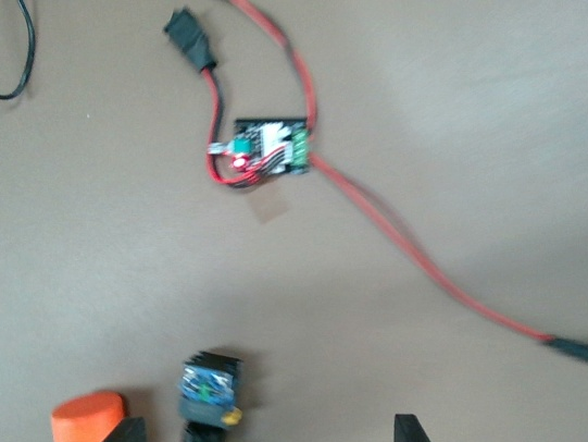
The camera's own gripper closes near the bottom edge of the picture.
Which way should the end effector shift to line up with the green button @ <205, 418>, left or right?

left

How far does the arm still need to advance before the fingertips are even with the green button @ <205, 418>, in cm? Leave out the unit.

11.1

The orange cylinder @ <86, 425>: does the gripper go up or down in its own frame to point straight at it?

down

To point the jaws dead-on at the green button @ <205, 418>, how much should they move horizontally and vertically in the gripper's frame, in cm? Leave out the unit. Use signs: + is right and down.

(-5.2, 4.9)

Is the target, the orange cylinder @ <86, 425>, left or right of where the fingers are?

left

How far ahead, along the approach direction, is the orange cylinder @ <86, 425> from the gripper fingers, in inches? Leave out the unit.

4.5

